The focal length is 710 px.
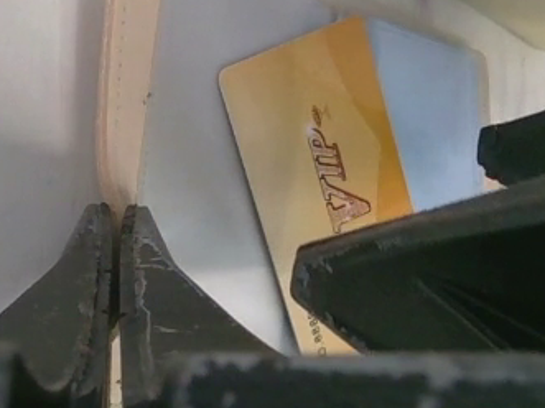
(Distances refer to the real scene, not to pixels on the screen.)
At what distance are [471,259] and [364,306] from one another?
2.8 cm

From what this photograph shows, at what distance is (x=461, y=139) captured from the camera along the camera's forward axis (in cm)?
24.8

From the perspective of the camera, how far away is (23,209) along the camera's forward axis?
0.137 m

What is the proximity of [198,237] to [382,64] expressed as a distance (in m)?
0.085

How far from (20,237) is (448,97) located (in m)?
0.156

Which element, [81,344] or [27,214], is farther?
[27,214]

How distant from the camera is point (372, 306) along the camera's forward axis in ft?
0.493

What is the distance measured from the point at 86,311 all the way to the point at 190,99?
0.089 m

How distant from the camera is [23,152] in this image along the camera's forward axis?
0.450 feet

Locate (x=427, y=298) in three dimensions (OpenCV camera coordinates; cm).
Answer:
(2.7, 1.7, 14.0)

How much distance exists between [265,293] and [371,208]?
4.2 centimetres

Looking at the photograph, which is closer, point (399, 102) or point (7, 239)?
point (7, 239)

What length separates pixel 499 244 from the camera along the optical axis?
12.7 cm

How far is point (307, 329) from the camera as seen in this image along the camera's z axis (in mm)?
191

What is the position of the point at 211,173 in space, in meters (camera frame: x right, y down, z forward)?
(-0.015, -0.007, 0.173)

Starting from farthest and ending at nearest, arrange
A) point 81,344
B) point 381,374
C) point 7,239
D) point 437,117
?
point 437,117 → point 7,239 → point 81,344 → point 381,374

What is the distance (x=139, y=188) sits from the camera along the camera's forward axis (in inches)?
6.21

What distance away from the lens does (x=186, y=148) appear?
6.62 inches

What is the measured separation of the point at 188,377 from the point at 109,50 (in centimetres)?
12.9

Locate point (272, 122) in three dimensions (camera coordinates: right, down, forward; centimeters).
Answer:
(-0.1, -2.1, 18.4)

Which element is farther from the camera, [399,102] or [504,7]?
[504,7]

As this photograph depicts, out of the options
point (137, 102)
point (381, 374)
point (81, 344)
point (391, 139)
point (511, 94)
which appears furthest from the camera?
point (511, 94)

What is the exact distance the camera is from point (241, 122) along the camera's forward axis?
0.178m
